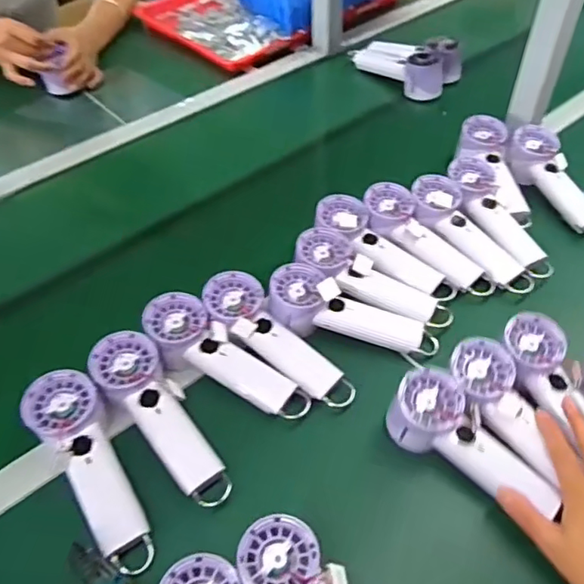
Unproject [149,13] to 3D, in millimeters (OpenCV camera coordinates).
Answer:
(-292, -575, 1192)

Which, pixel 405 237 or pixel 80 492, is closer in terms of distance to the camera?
pixel 80 492

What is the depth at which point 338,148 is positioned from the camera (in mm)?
1051

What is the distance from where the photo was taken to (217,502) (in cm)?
52.2

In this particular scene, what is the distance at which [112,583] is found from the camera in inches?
18.05

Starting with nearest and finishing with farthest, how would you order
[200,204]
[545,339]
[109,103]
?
[545,339] < [200,204] < [109,103]

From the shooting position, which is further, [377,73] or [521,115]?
[377,73]

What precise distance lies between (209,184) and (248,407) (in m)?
0.48

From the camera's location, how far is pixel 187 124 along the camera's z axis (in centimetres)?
94.2

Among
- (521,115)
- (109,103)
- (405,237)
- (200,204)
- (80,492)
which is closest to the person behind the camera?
(80,492)

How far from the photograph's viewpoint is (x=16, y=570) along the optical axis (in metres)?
0.50

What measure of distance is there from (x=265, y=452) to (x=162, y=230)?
0.44m

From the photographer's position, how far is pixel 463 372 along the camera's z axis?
21.44 inches

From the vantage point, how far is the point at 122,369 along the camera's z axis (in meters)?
0.57

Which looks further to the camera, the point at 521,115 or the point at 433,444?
the point at 521,115

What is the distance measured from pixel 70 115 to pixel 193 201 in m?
0.25

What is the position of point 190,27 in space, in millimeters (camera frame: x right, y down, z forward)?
(-193, -507, 1102)

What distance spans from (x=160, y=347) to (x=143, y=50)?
797 millimetres

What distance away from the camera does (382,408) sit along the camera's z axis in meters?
0.57

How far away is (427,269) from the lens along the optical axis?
673 mm

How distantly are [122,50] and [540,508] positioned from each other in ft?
3.63

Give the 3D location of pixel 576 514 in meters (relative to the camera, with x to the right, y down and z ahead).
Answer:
(0.247, 0.192, 0.466)

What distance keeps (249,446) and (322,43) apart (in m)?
0.82
